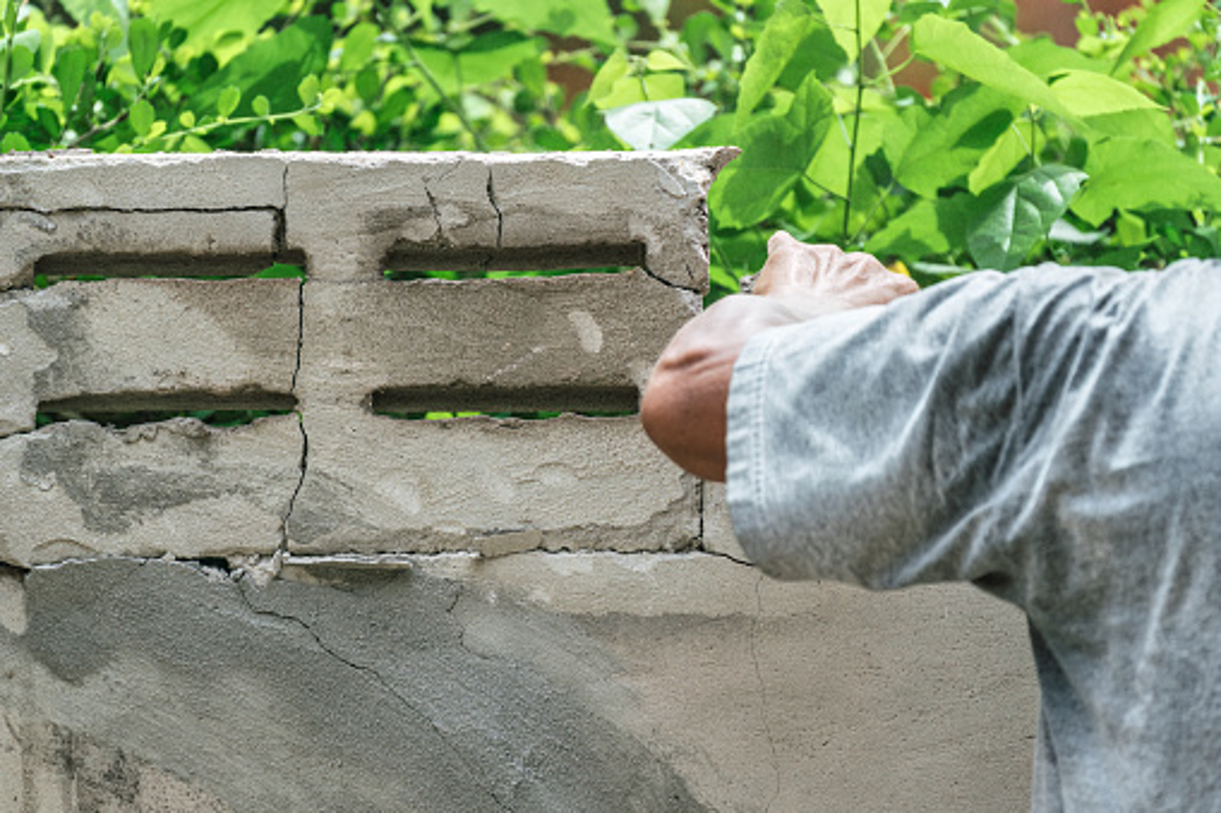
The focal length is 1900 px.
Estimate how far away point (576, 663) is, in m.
1.758
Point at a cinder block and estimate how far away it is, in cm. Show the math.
Pixel: (504, 212)
Edge pixels: (289, 212), (701, 212)
Span in the image = 701 - 289 = 412 px
True span ≈ 38.0 cm
Depth = focal length × true span / span in the image = 1900 × 38.0 / 412 = 175.2 cm
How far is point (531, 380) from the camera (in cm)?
174.3
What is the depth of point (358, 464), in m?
1.774
